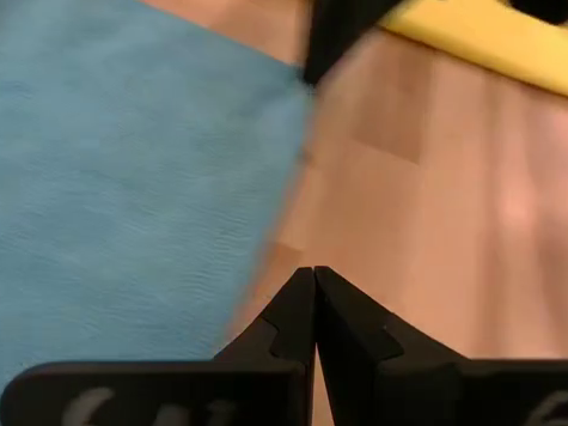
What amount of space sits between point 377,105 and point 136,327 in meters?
0.172

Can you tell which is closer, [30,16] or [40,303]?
[40,303]

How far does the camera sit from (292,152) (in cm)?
18.6

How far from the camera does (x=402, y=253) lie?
16.7cm

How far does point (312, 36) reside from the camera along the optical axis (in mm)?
182

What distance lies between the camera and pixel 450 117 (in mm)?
233

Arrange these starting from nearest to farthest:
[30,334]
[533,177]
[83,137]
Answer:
[30,334] < [83,137] < [533,177]

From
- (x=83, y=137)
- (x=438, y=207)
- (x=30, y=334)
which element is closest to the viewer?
(x=30, y=334)

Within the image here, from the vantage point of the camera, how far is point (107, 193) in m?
0.149

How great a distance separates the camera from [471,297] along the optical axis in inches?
6.39

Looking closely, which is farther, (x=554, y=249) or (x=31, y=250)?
(x=554, y=249)

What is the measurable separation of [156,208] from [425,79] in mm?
192

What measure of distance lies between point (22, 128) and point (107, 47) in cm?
6.7

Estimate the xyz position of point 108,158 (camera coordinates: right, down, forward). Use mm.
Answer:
(-73, -23, 159)

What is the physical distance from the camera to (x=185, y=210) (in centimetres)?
15.3

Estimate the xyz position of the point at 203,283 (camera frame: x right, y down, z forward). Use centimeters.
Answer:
(-2.9, 2.5, 13.8)

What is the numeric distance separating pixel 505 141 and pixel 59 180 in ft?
0.775

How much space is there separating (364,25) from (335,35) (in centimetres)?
1.3

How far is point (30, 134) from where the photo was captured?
0.513 feet

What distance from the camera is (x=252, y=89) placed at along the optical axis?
20.5 centimetres

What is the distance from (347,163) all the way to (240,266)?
7.8 cm

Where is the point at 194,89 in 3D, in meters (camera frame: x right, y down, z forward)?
(-0.045, -0.063, 0.195)

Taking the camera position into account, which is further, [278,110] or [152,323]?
[278,110]
